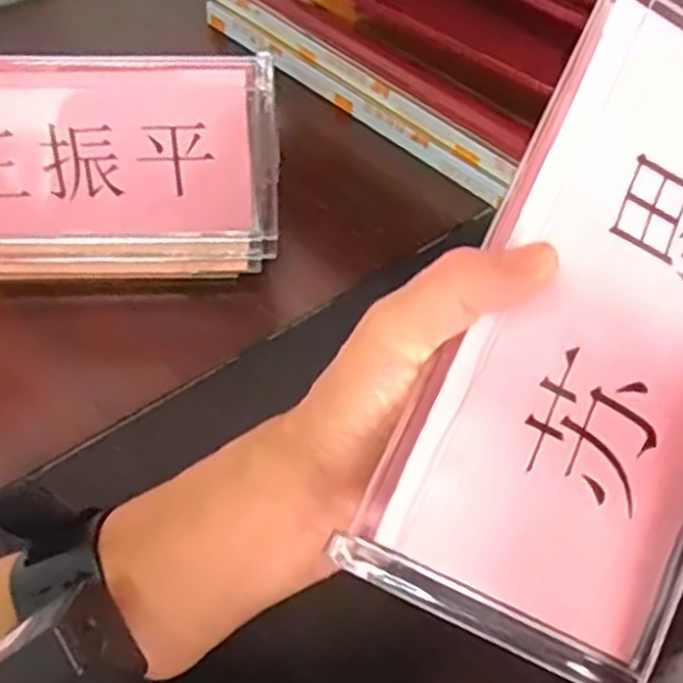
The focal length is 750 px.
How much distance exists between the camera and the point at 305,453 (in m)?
0.235

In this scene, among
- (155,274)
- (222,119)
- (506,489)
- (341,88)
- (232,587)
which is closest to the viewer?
(506,489)

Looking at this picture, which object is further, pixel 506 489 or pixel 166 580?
pixel 166 580

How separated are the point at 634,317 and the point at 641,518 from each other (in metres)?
0.062

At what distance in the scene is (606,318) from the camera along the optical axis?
23.1cm

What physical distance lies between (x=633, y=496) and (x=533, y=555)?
0.036 metres

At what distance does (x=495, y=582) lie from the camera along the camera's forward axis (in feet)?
0.709

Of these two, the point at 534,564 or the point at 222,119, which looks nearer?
the point at 534,564

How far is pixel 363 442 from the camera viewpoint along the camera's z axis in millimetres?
228

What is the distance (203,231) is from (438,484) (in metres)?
0.278

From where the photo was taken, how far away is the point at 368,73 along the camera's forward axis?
583 millimetres

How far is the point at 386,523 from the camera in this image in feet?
0.691

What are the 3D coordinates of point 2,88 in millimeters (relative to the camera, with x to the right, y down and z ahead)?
(-185, -137, 407)

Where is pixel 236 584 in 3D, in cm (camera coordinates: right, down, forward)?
(-3.4, 8.0, 24.1)

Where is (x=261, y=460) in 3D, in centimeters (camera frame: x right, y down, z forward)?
(-2.6, 3.9, 23.9)

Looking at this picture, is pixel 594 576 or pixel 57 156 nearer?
pixel 594 576

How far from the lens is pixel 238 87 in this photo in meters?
0.409

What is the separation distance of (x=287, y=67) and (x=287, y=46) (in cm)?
1.6

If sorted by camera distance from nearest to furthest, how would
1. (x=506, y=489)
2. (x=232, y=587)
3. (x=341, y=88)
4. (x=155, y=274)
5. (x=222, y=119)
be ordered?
(x=506, y=489) < (x=232, y=587) < (x=222, y=119) < (x=155, y=274) < (x=341, y=88)

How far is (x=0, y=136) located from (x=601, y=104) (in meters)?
0.333

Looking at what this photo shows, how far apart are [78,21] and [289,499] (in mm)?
696

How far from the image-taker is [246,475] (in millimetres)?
240

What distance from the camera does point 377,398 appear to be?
0.224 meters
